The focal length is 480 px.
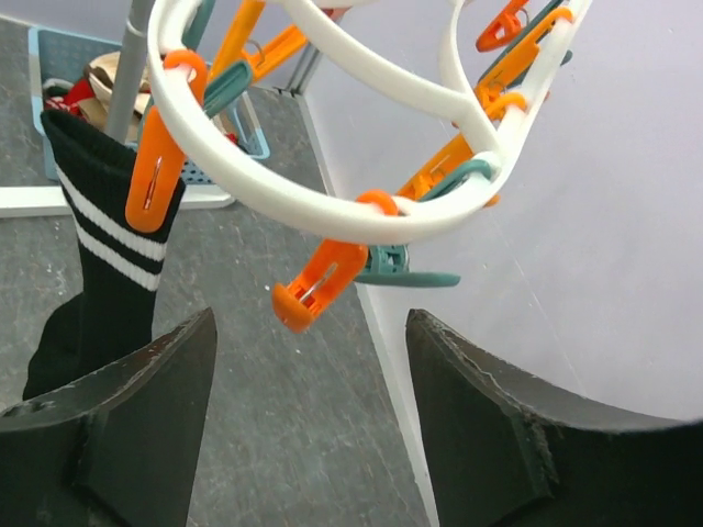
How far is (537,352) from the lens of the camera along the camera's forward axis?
51.0cm

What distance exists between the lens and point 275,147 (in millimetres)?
833

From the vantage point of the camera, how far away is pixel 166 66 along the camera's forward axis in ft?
0.42

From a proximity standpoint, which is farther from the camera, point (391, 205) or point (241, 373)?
point (241, 373)

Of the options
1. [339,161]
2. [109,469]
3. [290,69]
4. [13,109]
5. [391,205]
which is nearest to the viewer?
[109,469]

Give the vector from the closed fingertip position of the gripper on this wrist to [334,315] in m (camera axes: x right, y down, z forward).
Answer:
(-0.013, 0.057, 0.527)

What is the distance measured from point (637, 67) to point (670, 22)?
4.1 centimetres

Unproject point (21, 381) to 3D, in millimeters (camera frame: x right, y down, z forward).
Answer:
(-315, 113, 427)

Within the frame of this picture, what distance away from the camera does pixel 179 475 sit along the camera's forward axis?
10.3 cm

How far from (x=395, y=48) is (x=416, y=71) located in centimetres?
8.0

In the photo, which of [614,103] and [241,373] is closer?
[614,103]

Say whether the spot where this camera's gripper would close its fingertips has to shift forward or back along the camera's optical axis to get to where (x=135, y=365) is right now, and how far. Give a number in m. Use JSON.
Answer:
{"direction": "back", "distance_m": 0.054}

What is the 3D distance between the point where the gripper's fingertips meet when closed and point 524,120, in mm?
109

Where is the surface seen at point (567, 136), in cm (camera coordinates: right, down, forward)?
(22.3, -13.2, 51.0)

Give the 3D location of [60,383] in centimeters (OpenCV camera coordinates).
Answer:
(-17.3, 7.2, 26.8)

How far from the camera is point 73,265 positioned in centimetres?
51.9

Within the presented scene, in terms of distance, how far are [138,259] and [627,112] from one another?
0.46 m

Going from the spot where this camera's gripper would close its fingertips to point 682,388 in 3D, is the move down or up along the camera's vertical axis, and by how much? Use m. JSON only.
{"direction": "down", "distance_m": 0.084}

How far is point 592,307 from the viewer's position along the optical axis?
0.47 metres

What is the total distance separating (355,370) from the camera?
25.21 inches

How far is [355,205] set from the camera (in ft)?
0.43

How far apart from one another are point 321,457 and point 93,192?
0.44 m

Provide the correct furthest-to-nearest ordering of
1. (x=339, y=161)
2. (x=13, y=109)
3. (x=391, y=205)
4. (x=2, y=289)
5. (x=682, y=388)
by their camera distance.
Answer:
(x=339, y=161), (x=13, y=109), (x=2, y=289), (x=682, y=388), (x=391, y=205)

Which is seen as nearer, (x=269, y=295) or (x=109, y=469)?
(x=109, y=469)

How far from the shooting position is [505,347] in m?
0.54
